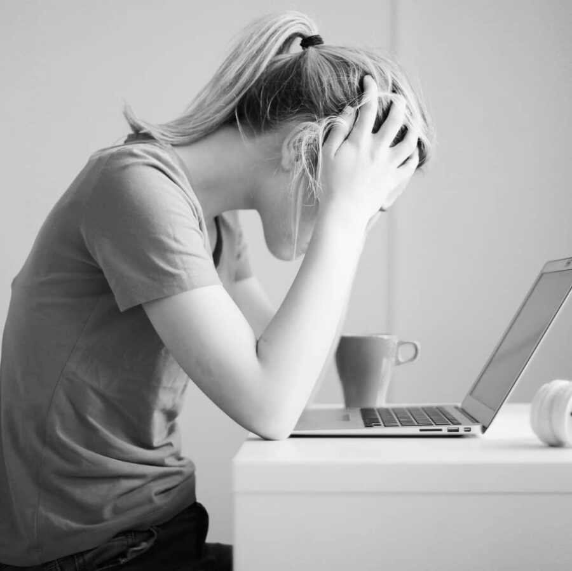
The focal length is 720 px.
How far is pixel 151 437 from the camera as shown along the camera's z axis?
832 millimetres

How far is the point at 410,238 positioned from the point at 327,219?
1.10 metres

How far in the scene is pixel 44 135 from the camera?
186 cm

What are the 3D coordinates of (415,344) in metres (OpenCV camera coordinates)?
(0.19, 0.09, 1.08)

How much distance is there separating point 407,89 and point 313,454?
0.49 meters

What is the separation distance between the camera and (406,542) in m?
0.59

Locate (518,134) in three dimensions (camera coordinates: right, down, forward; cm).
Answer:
(59, -38, 183)

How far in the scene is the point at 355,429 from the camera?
77cm

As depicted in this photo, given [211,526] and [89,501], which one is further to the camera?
[211,526]

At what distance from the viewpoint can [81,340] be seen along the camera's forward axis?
800 mm

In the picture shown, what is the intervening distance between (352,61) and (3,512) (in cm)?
66

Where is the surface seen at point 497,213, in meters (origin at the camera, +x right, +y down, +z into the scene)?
(0.54, -0.18, 1.83)

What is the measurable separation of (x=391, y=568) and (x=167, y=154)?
0.50 metres

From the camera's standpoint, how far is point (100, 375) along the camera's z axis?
80cm

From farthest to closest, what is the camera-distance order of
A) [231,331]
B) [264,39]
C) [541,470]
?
[264,39]
[231,331]
[541,470]

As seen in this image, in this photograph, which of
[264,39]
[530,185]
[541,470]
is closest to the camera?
[541,470]

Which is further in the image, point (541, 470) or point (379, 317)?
point (379, 317)

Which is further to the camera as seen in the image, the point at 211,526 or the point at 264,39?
the point at 211,526

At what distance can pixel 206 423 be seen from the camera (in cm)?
188

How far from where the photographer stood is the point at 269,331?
0.73 metres

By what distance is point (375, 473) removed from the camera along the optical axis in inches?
23.4

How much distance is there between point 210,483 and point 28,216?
32.8 inches

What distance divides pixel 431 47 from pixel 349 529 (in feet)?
4.96
